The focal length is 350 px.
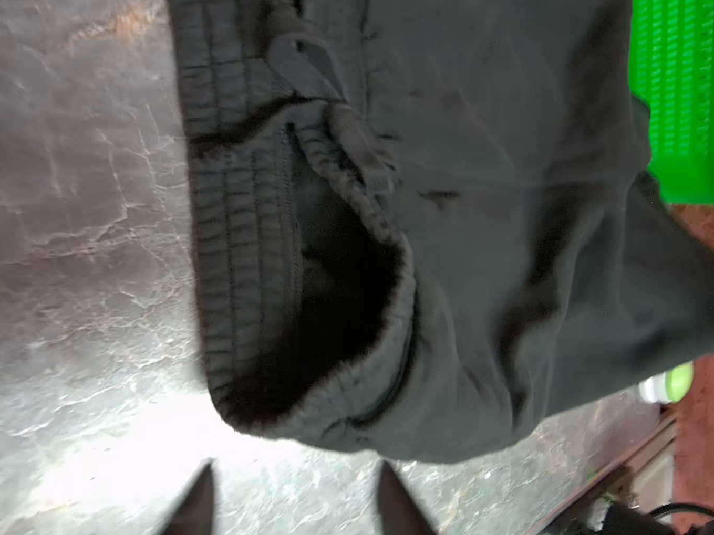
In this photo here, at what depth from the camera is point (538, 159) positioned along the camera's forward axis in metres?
0.316

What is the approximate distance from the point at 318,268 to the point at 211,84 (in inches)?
3.77

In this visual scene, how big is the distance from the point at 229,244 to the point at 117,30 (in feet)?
0.310

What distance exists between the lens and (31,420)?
118mm

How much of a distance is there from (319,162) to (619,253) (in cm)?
29.0

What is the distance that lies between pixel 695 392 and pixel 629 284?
1.514ft

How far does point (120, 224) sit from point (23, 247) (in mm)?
35

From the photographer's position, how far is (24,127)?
116 millimetres

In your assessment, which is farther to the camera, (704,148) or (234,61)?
(704,148)

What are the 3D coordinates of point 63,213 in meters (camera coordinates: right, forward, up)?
(-0.117, 0.124, 0.020)

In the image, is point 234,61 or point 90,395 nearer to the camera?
point 90,395

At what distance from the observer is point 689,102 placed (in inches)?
16.30

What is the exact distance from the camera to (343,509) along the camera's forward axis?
0.732 ft

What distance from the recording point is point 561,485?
42.2cm

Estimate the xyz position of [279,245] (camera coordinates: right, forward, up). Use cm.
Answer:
(-3.9, 17.1, 1.0)

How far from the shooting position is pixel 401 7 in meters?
0.198

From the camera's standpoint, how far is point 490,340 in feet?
0.902

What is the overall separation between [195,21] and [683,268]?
17.02 inches

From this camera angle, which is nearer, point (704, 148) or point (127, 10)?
point (127, 10)

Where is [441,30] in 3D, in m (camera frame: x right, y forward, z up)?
(0.046, 0.220, 0.127)

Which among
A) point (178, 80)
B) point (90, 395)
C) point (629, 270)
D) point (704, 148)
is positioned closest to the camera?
point (90, 395)

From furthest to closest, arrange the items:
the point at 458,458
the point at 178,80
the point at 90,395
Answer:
the point at 458,458, the point at 178,80, the point at 90,395

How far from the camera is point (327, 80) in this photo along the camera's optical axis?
6.76 inches
